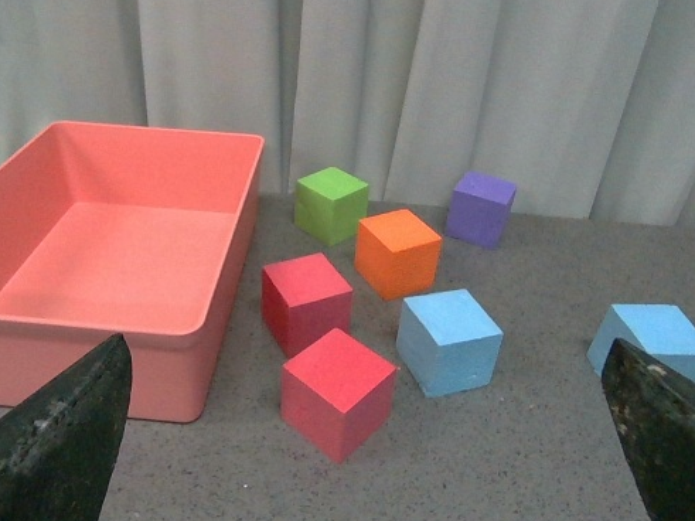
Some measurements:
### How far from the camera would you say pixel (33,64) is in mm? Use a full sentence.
The estimated depth of pixel (33,64) from the camera is 674 mm.

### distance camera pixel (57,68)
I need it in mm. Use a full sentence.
The estimated depth of pixel (57,68) from the camera is 640 mm.

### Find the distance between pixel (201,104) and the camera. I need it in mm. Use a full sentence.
The z-distance from the camera to pixel (201,104) is 681 mm.

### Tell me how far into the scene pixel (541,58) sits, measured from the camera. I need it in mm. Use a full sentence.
From the viewpoint of this photo, pixel (541,58) is 639 mm away.

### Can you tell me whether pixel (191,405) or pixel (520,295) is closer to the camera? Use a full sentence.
From the camera's viewpoint, the closer of pixel (191,405) and pixel (520,295) is pixel (191,405).

